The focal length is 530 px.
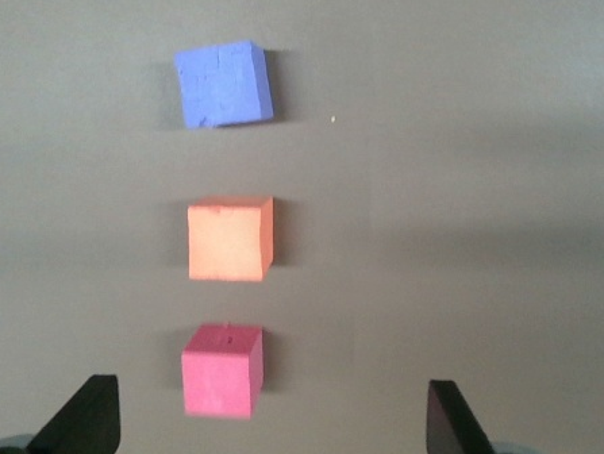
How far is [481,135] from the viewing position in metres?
0.440

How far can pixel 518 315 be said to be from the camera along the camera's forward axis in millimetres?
473

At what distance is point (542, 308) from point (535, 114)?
0.174m

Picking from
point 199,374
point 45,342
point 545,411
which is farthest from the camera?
point 45,342

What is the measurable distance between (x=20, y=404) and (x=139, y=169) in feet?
0.952

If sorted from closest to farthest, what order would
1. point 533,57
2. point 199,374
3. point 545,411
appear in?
point 533,57
point 199,374
point 545,411

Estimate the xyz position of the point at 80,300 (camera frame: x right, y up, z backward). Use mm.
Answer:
(-218, -72, -517)

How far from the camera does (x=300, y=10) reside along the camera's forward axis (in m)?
0.431

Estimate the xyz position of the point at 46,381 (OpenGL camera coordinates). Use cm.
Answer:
(-26.3, -15.9, -54.4)

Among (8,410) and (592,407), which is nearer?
(592,407)

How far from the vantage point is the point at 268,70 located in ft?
1.461

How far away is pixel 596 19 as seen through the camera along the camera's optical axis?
16.08 inches

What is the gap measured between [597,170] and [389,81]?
191 mm

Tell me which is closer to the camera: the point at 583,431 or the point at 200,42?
the point at 200,42

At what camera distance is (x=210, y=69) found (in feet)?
1.296

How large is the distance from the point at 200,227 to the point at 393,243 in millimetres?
171

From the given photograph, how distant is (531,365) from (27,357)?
49.6 cm

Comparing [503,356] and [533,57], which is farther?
[503,356]

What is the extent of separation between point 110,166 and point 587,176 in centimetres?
42.1

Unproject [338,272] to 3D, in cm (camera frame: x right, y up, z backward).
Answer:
(3.4, -4.1, -48.2)

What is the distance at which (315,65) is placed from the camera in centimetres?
44.0

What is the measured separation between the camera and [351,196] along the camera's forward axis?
464mm

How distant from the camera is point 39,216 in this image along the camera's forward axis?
19.71 inches
